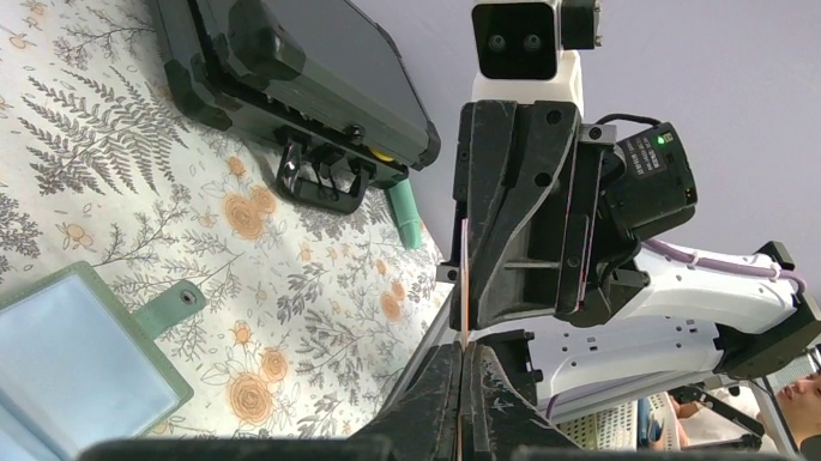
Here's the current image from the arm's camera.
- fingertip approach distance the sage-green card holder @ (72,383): 5.7 centimetres.
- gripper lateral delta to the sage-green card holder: Left 21.3 centimetres.
